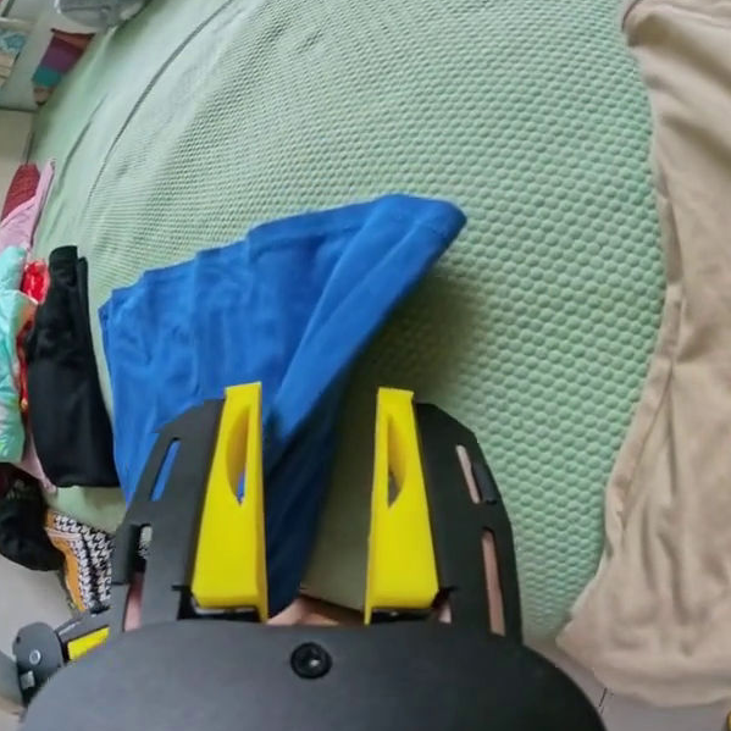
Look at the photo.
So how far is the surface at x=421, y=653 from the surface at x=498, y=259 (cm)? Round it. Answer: About 18 centimeters, straight-line.
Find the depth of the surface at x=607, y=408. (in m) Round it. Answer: That's 0.15 meters.
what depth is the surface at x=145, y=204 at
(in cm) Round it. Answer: The surface at x=145, y=204 sits about 33 centimeters away.
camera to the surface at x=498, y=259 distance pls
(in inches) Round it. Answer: The depth is 7 inches.
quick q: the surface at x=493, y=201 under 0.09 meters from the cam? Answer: Nope.
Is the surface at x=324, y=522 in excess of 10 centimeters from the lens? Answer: Yep.
